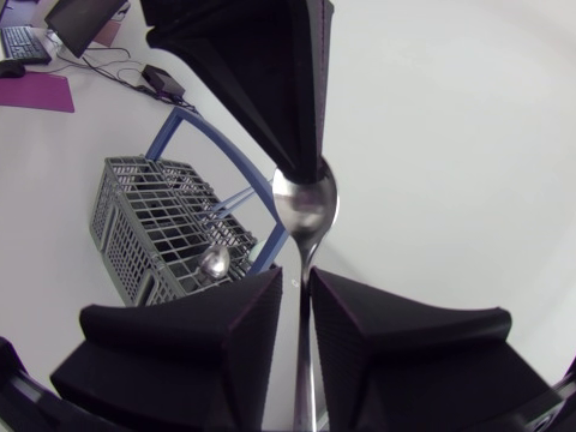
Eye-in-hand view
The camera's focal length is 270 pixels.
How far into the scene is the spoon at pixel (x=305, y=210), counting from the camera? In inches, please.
4.4
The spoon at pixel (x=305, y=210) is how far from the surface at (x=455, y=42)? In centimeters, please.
82.6
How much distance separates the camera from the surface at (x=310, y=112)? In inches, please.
3.4
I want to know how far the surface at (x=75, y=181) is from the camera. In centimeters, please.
35.3
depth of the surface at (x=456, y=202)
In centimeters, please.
63.0
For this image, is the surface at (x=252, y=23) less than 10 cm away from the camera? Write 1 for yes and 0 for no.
1
